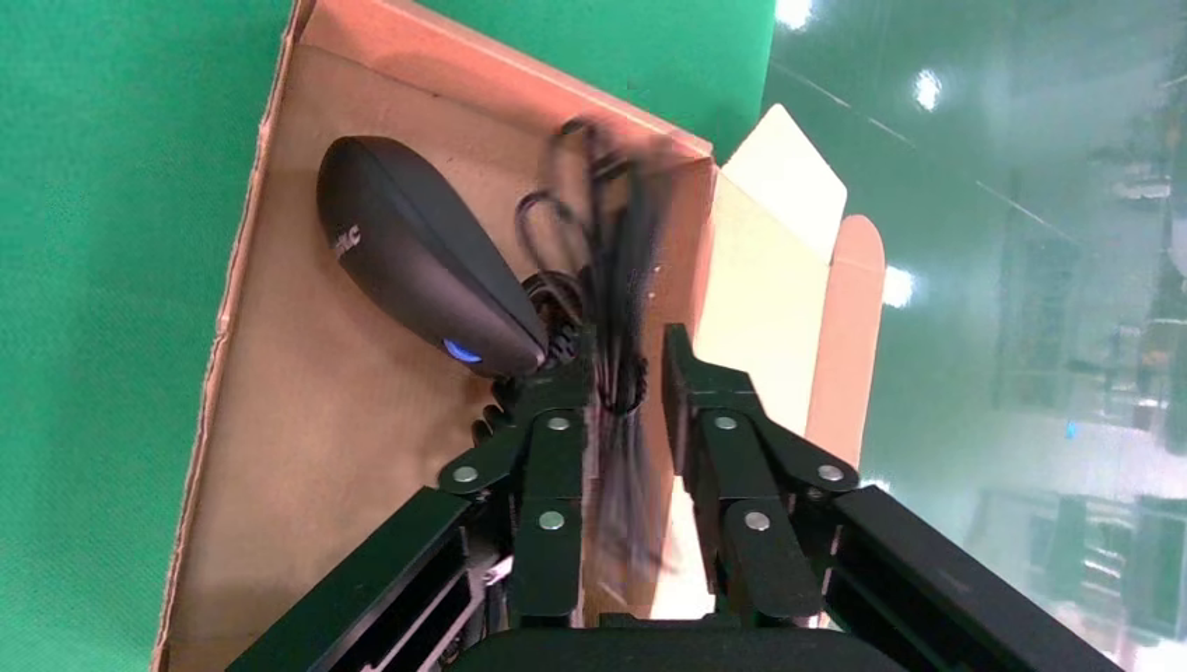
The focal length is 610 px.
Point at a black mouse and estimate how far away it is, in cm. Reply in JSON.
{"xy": [422, 262], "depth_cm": 20.0}
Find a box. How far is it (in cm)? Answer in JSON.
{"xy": [328, 384], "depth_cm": 23.5}
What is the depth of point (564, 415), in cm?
11.6
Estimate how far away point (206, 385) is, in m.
0.21
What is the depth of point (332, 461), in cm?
23.7
